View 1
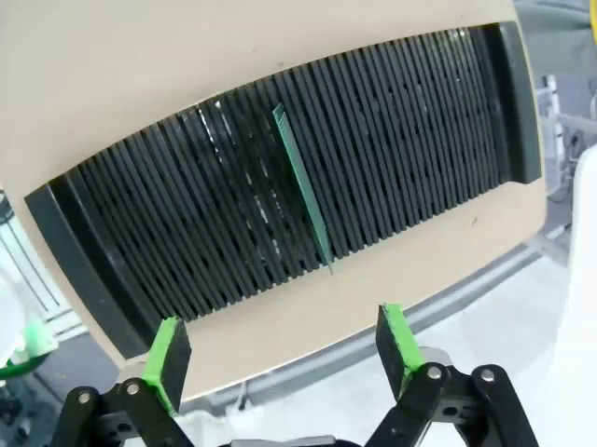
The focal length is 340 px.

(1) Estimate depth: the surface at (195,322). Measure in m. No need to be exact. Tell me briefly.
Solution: Somewhere near 0.33 meters.
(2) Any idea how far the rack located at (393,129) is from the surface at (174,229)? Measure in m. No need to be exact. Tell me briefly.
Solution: I'd say 0.21 meters.
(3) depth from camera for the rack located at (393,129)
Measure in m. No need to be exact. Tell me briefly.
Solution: 0.29 meters from the camera.
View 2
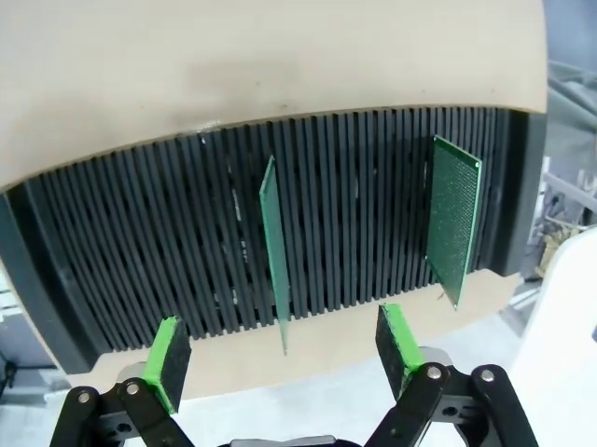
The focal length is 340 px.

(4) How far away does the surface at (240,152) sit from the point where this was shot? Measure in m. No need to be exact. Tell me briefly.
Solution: That's 0.23 meters.
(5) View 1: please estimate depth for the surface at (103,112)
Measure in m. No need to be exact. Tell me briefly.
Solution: About 0.24 meters from the camera.
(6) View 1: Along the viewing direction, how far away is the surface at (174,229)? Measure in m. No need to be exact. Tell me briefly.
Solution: 0.27 meters.
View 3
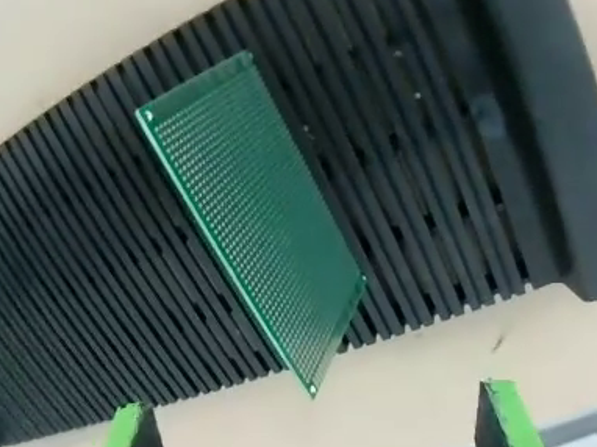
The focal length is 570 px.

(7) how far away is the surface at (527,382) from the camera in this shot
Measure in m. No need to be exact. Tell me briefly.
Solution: It's roughly 0.30 meters from the lens.
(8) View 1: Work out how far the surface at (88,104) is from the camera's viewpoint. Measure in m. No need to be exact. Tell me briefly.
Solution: Depth: 0.24 meters.
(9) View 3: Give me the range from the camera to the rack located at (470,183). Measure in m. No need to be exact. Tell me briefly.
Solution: 0.23 meters.
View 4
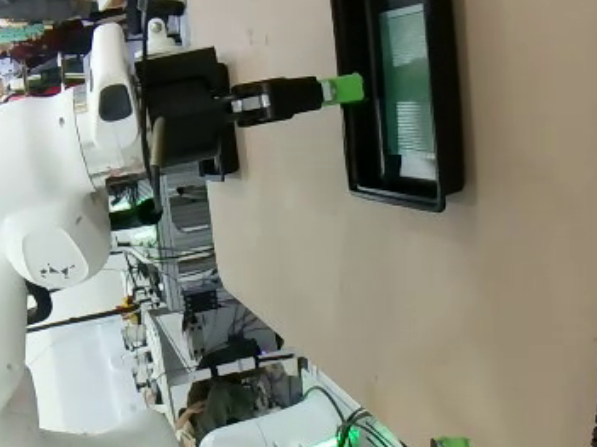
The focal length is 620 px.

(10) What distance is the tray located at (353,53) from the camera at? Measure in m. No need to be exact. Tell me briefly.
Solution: Its depth is about 0.52 meters.
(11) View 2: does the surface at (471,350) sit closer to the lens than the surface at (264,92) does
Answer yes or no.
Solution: no
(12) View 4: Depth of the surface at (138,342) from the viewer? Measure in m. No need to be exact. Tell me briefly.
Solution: Roughly 2.71 meters.
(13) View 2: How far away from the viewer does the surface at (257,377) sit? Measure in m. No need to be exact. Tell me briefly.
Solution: 0.35 meters from the camera.
